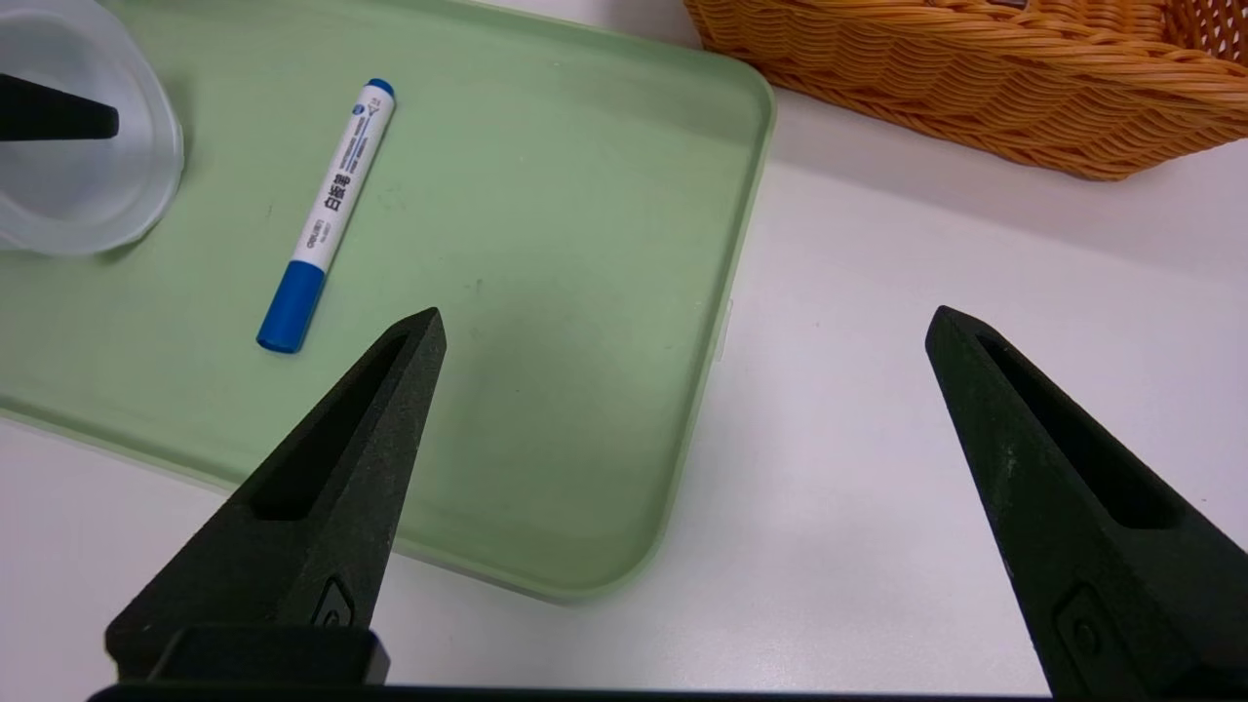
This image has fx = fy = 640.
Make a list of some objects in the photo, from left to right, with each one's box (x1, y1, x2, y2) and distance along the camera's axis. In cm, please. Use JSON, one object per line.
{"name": "green tray", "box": [0, 0, 774, 599], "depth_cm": 30.5}
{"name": "white plastic bowl", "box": [0, 0, 183, 255], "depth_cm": 26.1}
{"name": "blue and white marker", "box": [256, 79, 395, 354], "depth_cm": 26.5}
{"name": "brown wicker basket", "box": [684, 0, 1248, 180], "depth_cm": 24.1}

